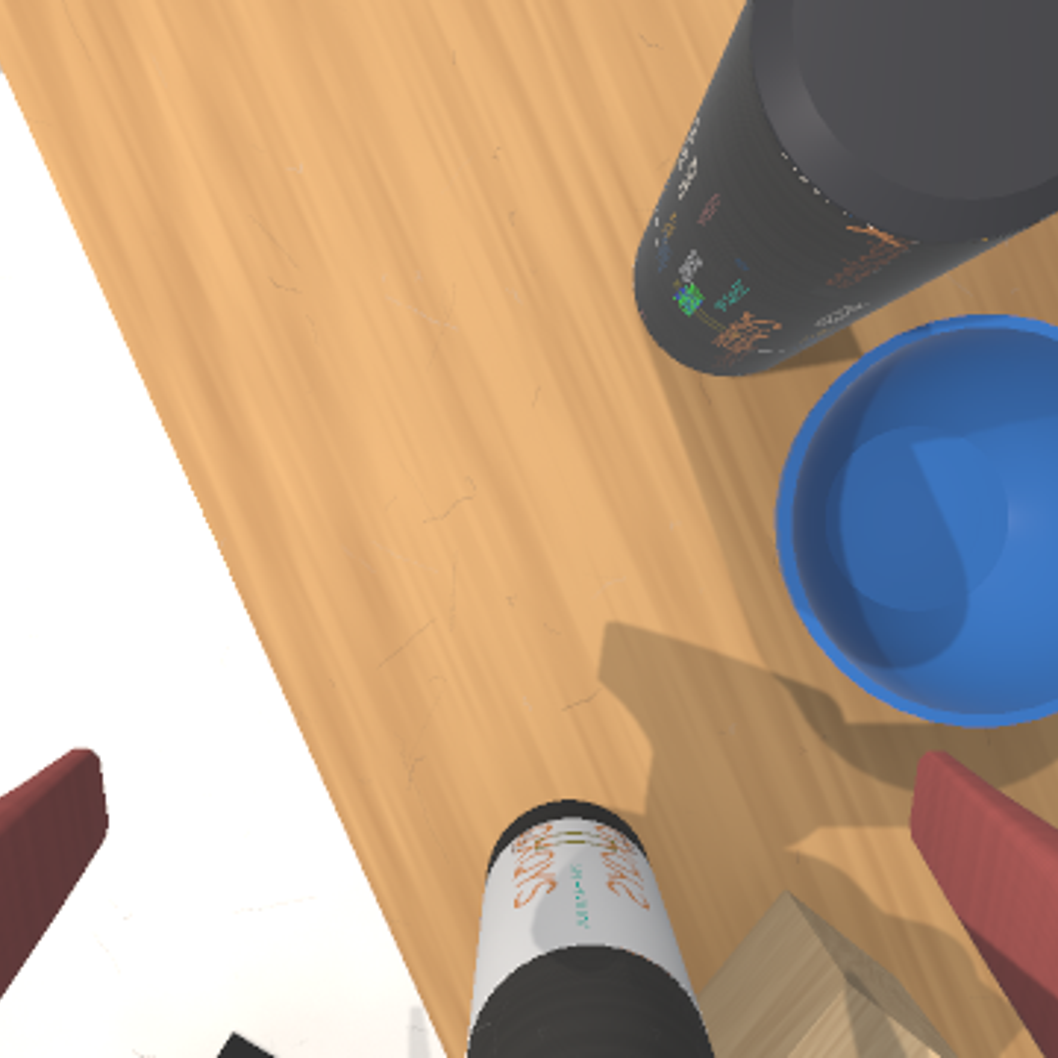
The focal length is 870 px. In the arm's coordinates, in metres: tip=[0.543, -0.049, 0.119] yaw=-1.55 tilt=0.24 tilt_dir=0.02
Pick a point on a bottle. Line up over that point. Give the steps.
Bottle: at (577, 947)
Going straight down, the gripper lands at: (520, 628)
Error right in the picture ≈ 0.011 m
Error up in the picture ≈ -0.048 m
Picture right, in the arm's axes = (cos(yaw), sin(yaw)) = (cos(-1.55), sin(-1.55)) = (0.021, -1.000)
Picture up, in the arm's axes = (-sin(yaw), cos(yaw)) = (1.000, 0.021)
Move = error right * picture right + error up * picture up = 0.011 * (0.021, -1.000) + (-0.048) * (1.000, 0.021) = (-0.048, -0.012) m
Target = tip + move = (0.543, -0.049) + (-0.048, -0.012) = (0.495, -0.061) m
Distance to move = sqrt((-0.048)^2 + (-0.012)^2) = 0.049 m
Lined up already (within 0.02 m)? 0.049 >= 0.02, so no
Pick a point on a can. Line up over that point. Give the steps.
Can: at (877, 160)
Going straight down, the gripper lands at: (520, 628)
Error right in the picture ≈ 0.046 m
Error up in the picture ≈ 0.079 m
Picture right, in the arm's axes = (cos(yaw), sin(yaw)) = (cos(-1.55), sin(-1.55)) = (0.021, -1.000)
Picture up, in the arm's axes = (-sin(yaw), cos(yaw)) = (1.000, 0.021)
Move = error right * picture right + error up * picture up = 0.046 * (0.021, -1.000) + 0.079 * (1.000, 0.021) = (0.080, -0.044) m
Target = tip + move = (0.543, -0.049) + (0.080, -0.044) = (0.623, -0.093) m
Distance to move = sqrt(0.080^2 + (-0.044)^2) = 0.091 m
Lined up already (within 0.02 m)? 0.091 >= 0.02, so no
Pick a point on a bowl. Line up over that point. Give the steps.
Bowl: at (983, 521)
Going straight down, the gripper lands at: (520, 628)
Error right in the picture ≈ 0.128 m
Error up in the picture ≈ 0.030 m
Picture right, in the arm's axes = (cos(yaw), sin(yaw)) = (cos(-1.55), sin(-1.55)) = (0.021, -1.000)
Picture up, in the arm's axes = (-sin(yaw), cos(yaw)) = (1.000, 0.021)
Move = error right * picture right + error up * picture up = 0.128 * (0.021, -1.000) + 0.030 * (1.000, 0.021) = (0.033, -0.127) m
Target = tip + move = (0.543, -0.049) + (0.033, -0.127) = (0.576, -0.176) m
Distance to move = sqrt(0.033^2 + (-0.127)^2) = 0.131 m
Lined up already (within 0.02 m)? 0.131 >= 0.02, so no
